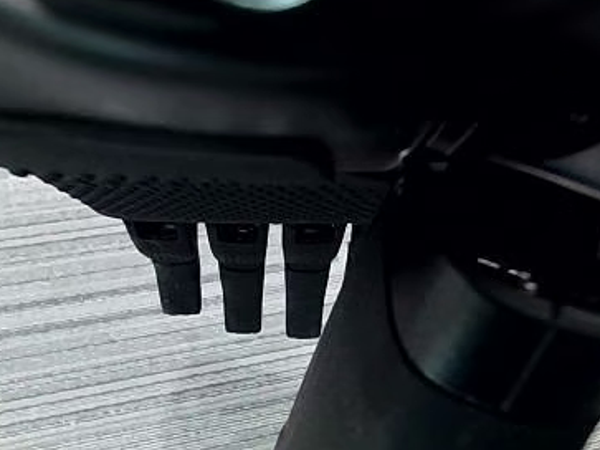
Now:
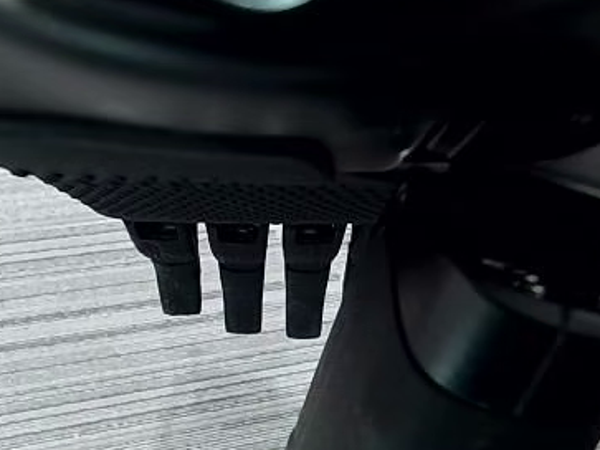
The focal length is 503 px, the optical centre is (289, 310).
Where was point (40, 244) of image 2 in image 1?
[31, 229]
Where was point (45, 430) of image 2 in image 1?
[41, 418]
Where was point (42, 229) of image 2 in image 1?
[33, 213]
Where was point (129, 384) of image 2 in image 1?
[126, 370]
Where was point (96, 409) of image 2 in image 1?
[93, 396]
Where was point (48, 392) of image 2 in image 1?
[43, 380]
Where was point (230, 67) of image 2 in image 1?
on the gripper
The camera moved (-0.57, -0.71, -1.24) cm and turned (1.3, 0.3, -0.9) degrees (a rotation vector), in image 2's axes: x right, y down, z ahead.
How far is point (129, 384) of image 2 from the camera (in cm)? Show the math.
In image 1: (126, 370)
Lens distortion: small
Corrected for the turn = (126, 370) rotated by (-1.3, -0.3, 0.9) degrees = (122, 379)
Shift in x = 122 - 129 = -7 px, too small to triangulate
Depth by eye ≈ 59.3 cm
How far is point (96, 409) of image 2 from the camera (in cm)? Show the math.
In image 1: (93, 396)
Lens distortion: small
Corrected for the turn = (93, 396) rotated by (-1.3, -0.3, 0.9) degrees = (88, 405)
Shift in x = 88 - 96 = -8 px, too small to triangulate
Depth by eye ≈ 58.0 cm
